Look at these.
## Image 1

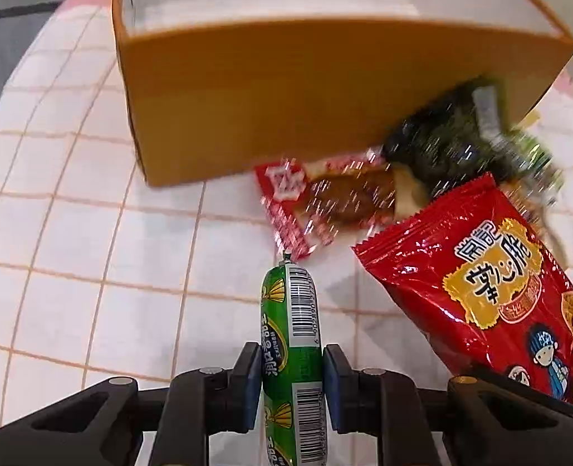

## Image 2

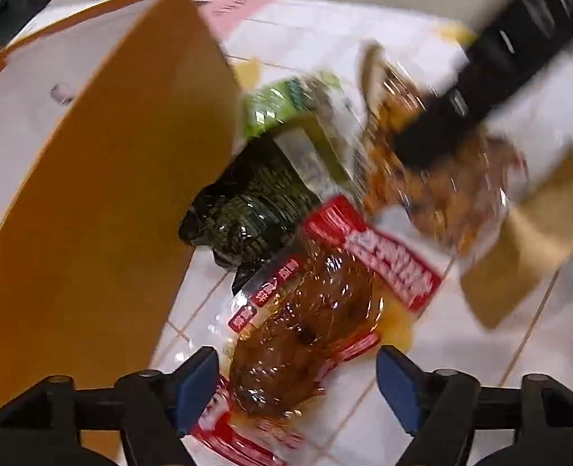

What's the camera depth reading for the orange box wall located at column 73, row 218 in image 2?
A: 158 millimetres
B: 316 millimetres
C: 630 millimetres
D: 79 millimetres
A

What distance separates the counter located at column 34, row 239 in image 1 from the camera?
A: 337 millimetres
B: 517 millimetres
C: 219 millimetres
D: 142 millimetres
C

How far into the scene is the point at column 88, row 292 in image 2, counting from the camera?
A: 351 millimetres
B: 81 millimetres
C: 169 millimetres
C

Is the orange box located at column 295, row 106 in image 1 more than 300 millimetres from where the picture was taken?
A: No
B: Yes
A

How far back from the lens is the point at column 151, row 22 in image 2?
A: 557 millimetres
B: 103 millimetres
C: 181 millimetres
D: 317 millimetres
C

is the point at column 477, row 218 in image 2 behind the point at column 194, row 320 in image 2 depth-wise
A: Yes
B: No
B

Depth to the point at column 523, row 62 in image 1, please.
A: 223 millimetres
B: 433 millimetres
A

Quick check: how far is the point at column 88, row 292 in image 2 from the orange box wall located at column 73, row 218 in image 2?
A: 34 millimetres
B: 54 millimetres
A

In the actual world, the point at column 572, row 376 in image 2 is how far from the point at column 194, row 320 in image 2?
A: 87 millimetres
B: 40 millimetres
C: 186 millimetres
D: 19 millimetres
C

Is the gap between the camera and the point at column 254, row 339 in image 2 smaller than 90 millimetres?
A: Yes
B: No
B

